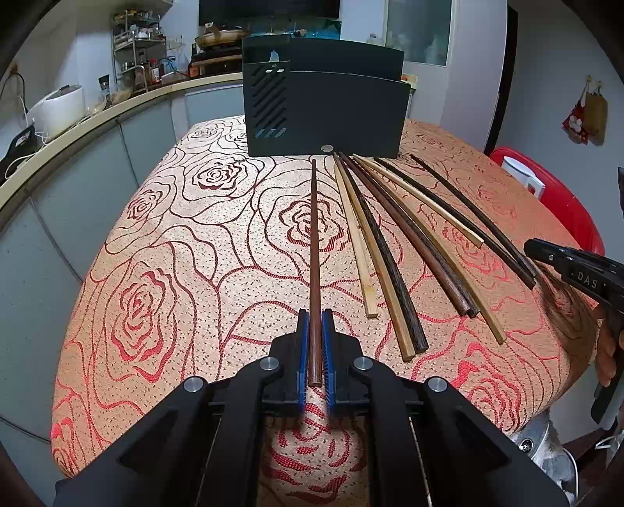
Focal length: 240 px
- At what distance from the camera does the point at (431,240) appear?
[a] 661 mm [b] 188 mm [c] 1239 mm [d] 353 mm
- b
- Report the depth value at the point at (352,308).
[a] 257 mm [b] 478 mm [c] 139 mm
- c
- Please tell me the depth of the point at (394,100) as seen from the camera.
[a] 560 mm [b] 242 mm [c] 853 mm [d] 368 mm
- b
